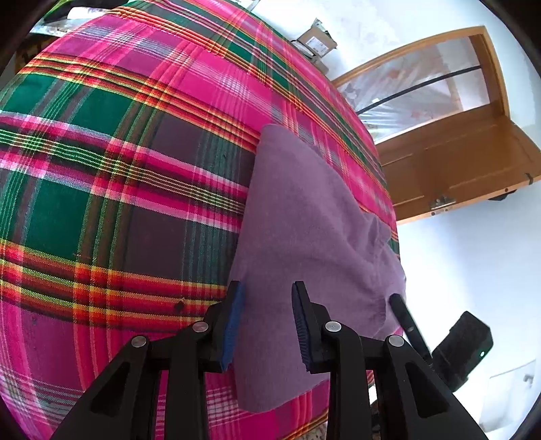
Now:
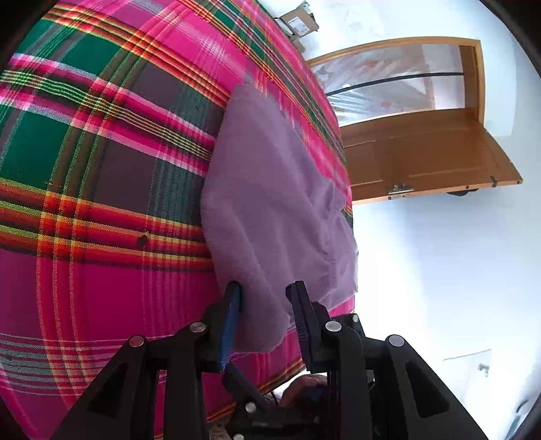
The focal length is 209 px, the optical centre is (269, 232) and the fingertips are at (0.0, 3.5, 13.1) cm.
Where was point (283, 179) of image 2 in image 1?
[320, 227]
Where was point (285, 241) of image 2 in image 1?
[327, 290]
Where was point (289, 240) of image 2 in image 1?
[331, 288]
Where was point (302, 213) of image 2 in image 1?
[343, 258]
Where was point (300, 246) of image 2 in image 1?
[342, 292]
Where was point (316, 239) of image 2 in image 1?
[361, 280]
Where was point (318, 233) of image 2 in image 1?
[363, 275]
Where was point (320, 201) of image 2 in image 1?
[364, 241]
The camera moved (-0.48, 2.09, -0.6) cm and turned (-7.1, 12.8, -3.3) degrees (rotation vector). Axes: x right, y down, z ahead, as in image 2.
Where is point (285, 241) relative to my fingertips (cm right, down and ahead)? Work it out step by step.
Match in image 1: (327, 290)
Lens distortion: too large to triangulate
Estimated depth ≈ 18.3 cm
Right of the camera = (x - centre x) × depth / focal length = (285 - 269) × 18.3 / 209 = 1.4 cm
Down from the camera = (y - centre y) × depth / focal length = (241 - 232) × 18.3 / 209 = 0.8 cm
Offset = (right, down, depth) - fingertips = (1.4, 0.8, 18.3) - (0.0, 3.5, 13.1) = (1.4, -2.7, 5.2) cm
Between the fingers? no
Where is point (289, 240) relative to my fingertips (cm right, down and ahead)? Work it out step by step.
Match in image 1: (331, 288)
Lens distortion: too large to triangulate
Estimated depth ≈ 18.8 cm
Right of the camera = (x - centre x) × depth / focal length = (289 - 269) × 18.8 / 209 = 1.8 cm
Down from the camera = (y - centre y) × depth / focal length = (240 - 232) × 18.8 / 209 = 0.7 cm
Offset = (right, down, depth) - fingertips = (1.8, 0.7, 18.8) - (0.0, 3.5, 13.1) = (1.8, -2.8, 5.7) cm
Between the fingers? no
